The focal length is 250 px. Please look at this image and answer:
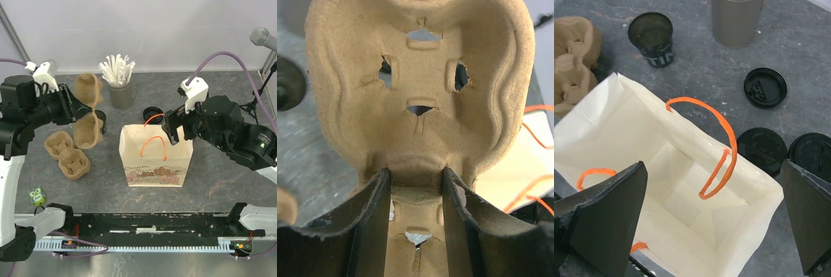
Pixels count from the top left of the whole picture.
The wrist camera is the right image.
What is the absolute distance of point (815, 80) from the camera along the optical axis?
53.3 centimetres

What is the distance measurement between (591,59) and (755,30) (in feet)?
1.178

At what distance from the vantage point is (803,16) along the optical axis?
22.94 inches

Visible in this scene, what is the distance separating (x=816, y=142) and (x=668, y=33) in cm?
35.2

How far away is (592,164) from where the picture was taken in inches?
12.11

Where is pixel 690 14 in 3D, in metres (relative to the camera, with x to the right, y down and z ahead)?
(-0.004, -0.303, 0.613)

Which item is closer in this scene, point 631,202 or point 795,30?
point 631,202

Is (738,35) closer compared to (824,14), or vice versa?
(738,35)

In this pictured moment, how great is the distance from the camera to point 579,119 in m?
0.272

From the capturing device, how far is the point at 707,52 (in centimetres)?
57.8

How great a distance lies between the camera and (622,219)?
0.115 meters

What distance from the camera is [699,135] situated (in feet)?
0.853

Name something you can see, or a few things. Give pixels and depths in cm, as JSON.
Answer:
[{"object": "open paper bag", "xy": [663, 173], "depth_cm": 50.9}]

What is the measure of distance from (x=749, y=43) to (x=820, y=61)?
0.168m

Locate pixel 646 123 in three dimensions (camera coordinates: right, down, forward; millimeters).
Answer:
(-64, -21, 357)

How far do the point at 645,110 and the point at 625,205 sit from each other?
0.761 ft

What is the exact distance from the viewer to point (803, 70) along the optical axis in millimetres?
542

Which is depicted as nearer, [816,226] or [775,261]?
[816,226]
